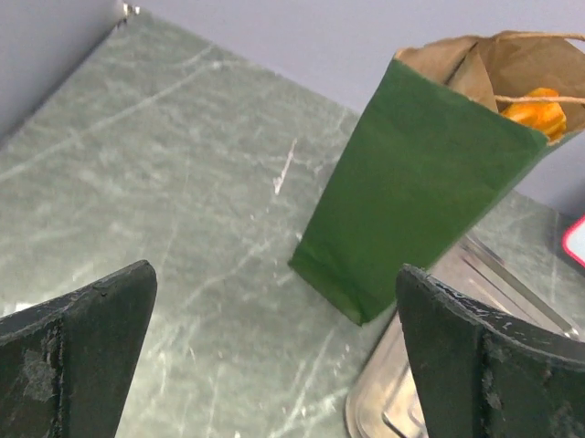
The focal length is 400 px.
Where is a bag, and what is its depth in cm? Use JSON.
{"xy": [437, 157], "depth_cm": 26.5}
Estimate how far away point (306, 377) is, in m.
0.389
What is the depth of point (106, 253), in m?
0.379
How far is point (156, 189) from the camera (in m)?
0.434
